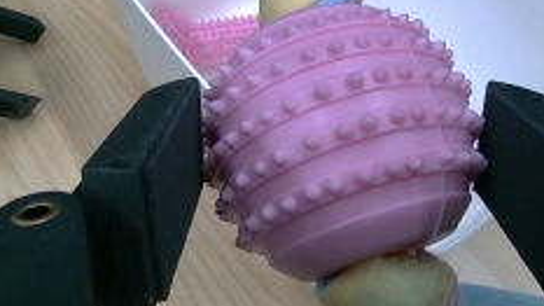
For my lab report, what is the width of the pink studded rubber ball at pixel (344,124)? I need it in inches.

2 inches

